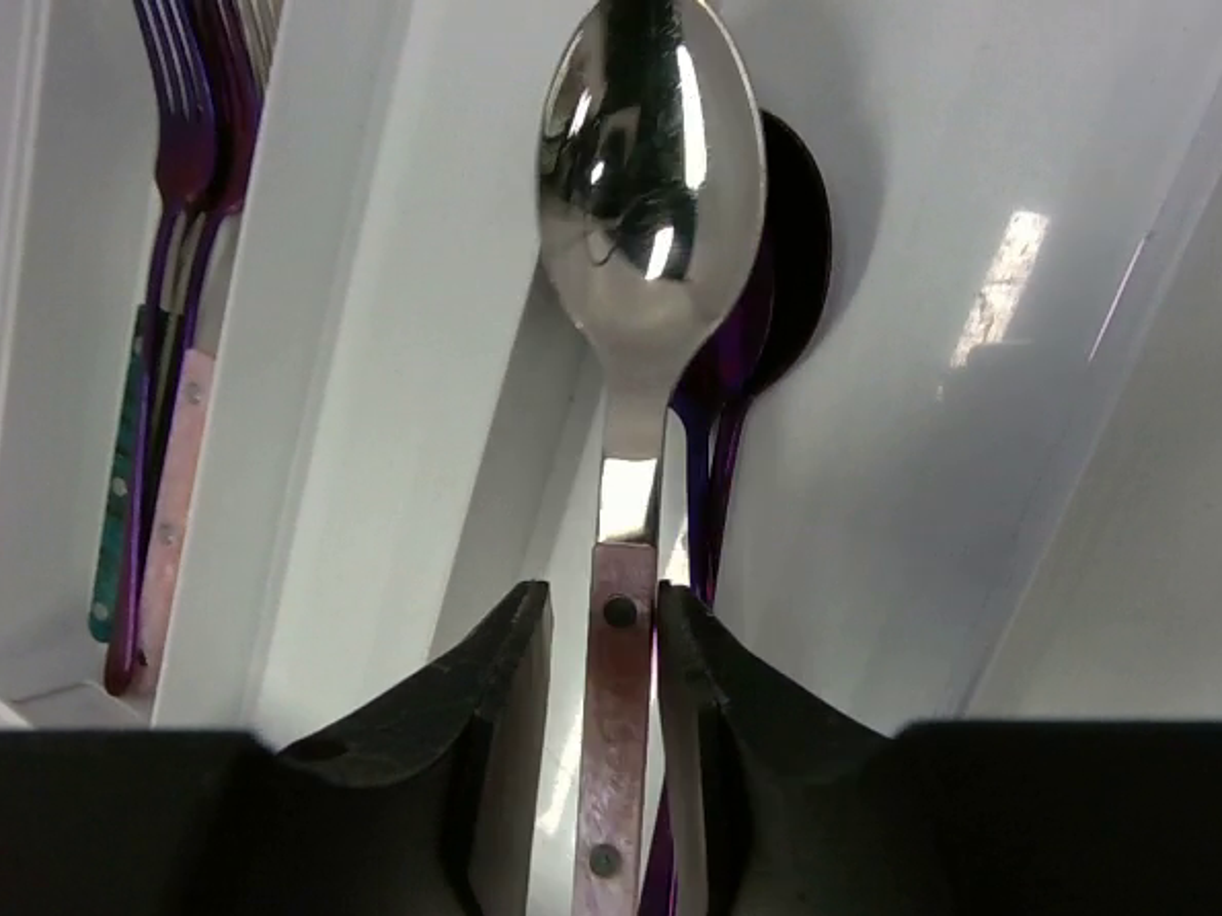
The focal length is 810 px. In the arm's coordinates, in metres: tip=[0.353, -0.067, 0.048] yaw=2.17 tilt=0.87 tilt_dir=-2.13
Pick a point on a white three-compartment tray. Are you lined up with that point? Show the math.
White three-compartment tray: pixel (1003, 481)
Going straight down, the gripper lands at: (600, 602)
Gap right in the picture ≈ 0.066 m
Gap up in the picture ≈ 0.022 m
Picture right, in the arm's axes = (cos(yaw), sin(yaw)) = (cos(2.17), sin(2.17)) = (-0.564, 0.826)
Picture up, in the arm's axes = (-sin(yaw), cos(yaw)) = (-0.826, -0.564)
Move = gap right * picture right + gap up * picture up = 0.066 * (-0.564, 0.826) + 0.022 * (-0.826, -0.564) = (-0.055, 0.042) m
Goal = tip + move = (0.353, -0.067) + (-0.055, 0.042) = (0.298, -0.025) m
Distance to move = sqrt((-0.055)^2 + 0.042^2) = 0.069 m
Lined up (within 0.02 m)? 0.069 >= 0.02, so no
